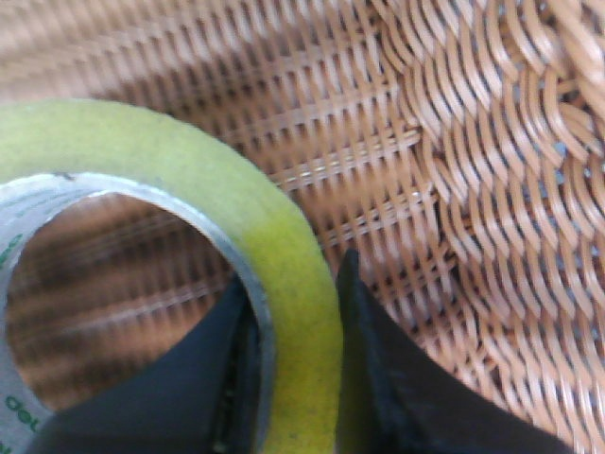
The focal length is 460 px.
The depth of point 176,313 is 15.9 centimetres.
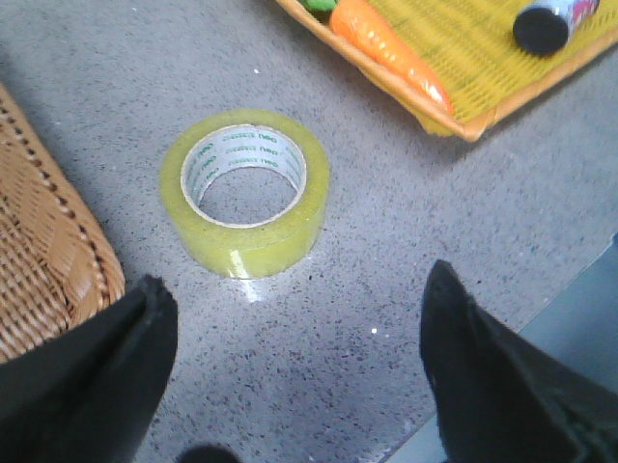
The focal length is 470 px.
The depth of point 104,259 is 25.6 centimetres.
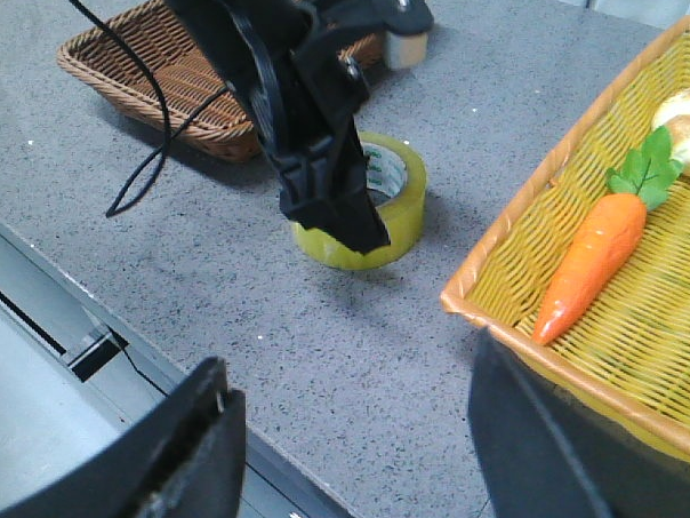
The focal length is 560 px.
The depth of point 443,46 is 63.9 centimetres.
